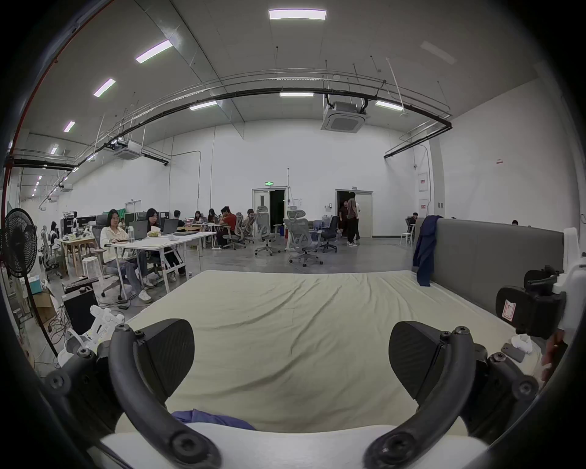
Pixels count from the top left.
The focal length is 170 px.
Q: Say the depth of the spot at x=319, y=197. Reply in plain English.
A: From where the picture was taken, the spot at x=319, y=197 is about 711.6 centimeters away.
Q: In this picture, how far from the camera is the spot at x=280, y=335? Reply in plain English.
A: In this image, the depth of the spot at x=280, y=335 is roughly 66.1 centimeters.
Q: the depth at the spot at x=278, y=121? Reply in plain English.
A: The depth of the spot at x=278, y=121 is 673.0 centimeters.
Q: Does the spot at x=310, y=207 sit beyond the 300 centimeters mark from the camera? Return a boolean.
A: True
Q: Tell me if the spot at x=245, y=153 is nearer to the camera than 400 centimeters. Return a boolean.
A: False
